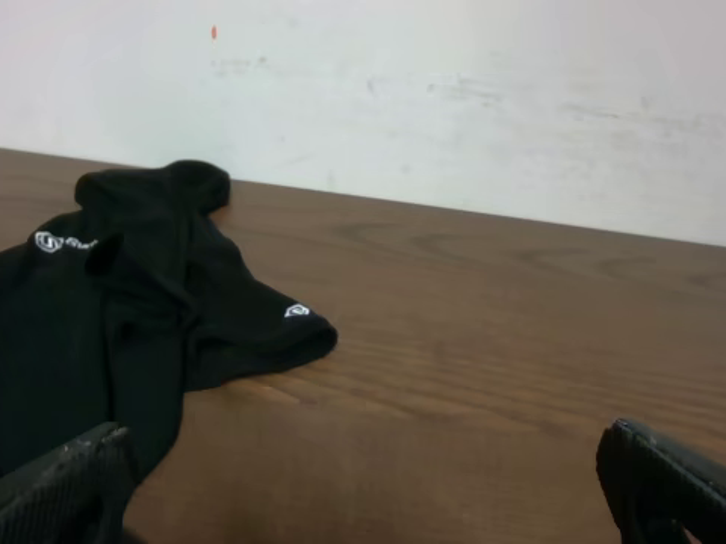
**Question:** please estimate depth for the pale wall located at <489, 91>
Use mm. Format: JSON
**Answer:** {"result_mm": 546}

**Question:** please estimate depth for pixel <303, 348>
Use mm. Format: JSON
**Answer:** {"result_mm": 352}

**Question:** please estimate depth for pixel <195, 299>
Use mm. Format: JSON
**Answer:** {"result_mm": 358}

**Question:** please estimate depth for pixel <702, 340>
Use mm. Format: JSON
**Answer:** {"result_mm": 435}

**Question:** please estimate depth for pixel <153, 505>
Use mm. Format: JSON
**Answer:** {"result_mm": 247}

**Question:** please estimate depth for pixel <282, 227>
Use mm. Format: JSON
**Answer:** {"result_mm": 520}

